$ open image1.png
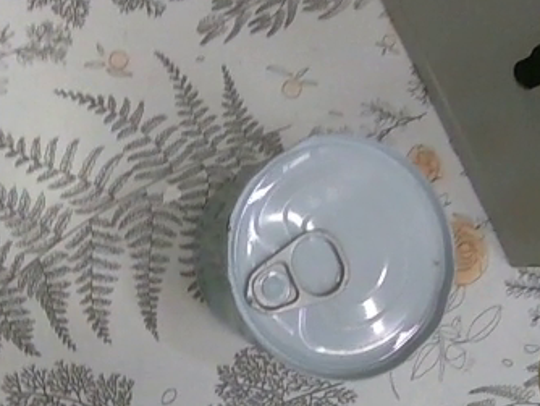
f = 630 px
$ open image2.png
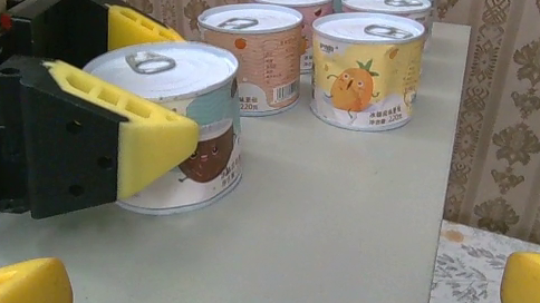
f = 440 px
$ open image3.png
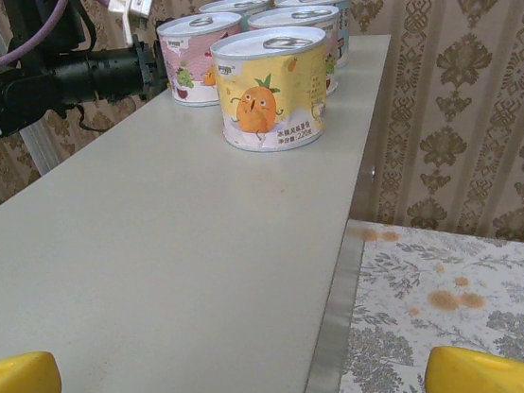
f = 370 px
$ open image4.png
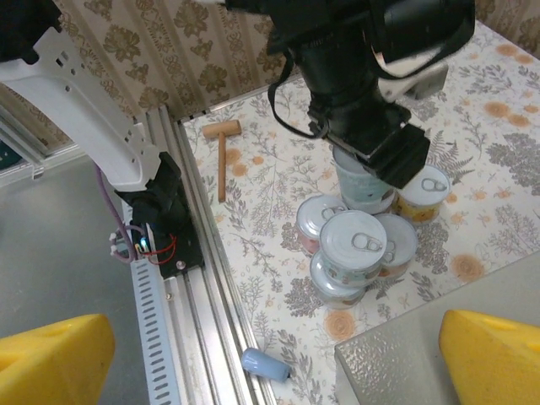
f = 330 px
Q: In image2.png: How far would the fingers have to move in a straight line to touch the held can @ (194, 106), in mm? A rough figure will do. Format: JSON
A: {"answer_mm": 112}
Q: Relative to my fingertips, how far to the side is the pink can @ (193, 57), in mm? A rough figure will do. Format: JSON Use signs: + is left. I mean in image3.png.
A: {"left_mm": 36}
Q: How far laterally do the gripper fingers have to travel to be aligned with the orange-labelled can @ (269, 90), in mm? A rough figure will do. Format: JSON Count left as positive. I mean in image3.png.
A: {"left_mm": -19}
